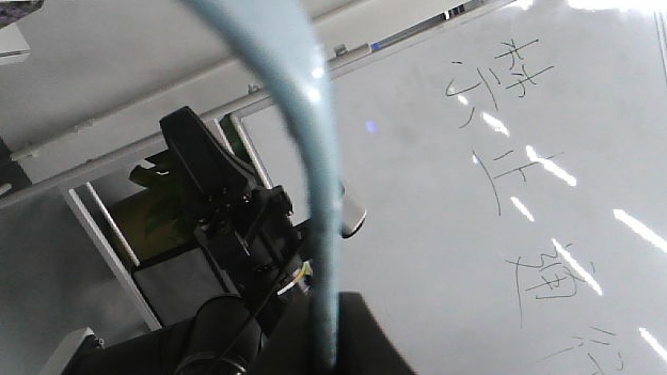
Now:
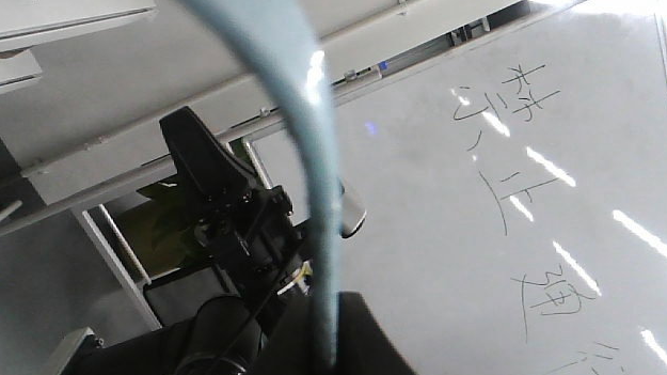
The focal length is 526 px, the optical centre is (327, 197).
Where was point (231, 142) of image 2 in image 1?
[221, 122]
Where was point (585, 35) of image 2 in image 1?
[579, 9]
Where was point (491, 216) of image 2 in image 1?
[484, 196]
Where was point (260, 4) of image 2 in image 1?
moved
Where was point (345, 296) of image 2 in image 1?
on the gripper
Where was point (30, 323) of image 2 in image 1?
[18, 308]
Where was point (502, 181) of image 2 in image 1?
[495, 159]
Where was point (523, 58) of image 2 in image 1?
[516, 32]
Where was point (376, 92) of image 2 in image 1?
[367, 66]
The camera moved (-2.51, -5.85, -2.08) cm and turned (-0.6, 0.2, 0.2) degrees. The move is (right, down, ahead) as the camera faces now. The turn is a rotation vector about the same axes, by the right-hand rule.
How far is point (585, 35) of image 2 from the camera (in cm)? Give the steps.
In image 1: (579, 9)
Lens distortion: small
Corrected for the turn = (579, 9) rotated by (0.6, -0.2, -0.2) degrees = (577, 2)
Disparity in y = 2 - 35 = -33 px
Pixels from centre = 2 - 197 = -195 px
Depth = (focal length · move down - pixels from centre · move ahead) / disparity = (526 · (-5.85) - (-195) · (-2.08)) / (-33) = (-3077.1 - 405.6) / (-33) = -3482.7 / (-33) = 105.5 cm
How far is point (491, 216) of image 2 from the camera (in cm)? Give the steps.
In image 1: (484, 196)
Lens distortion: small
Corrected for the turn = (484, 196) rotated by (0.6, -0.2, -0.2) degrees = (482, 190)
Disparity in y = 190 - 216 = -26 px
Pixels from centre = 190 - 197 = -7 px
Depth = (focal length · move down - pixels from centre · move ahead) / disparity = (526 · (-5.85) - (-7) · (-2.08)) / (-26) = (-3077.1 - 14.56) / (-26) = -3091.66 / (-26) = 118.9 cm
